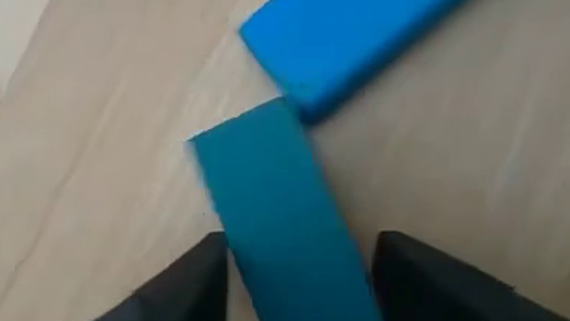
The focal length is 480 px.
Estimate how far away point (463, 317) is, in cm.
6.9
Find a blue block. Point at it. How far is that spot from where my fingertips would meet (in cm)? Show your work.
Where the fingertips would meet: pixel (300, 260), depth ≈ 11.0 cm
Blue block: pixel (293, 247), depth ≈ 9.4 cm
Forward = object depth − fingertip depth = 9.4 − 11.0 = -1.6 cm
Right of the fingertips ≈ -0.3 cm
Down from the fingertips ≈ -0.5 cm
Total distance = √(forward² + right² + down²) = √((-1.6)² + (-0.3)² + (-0.5)²) = 1.7 cm
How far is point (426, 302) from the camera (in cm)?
8.1
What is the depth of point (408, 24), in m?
0.095
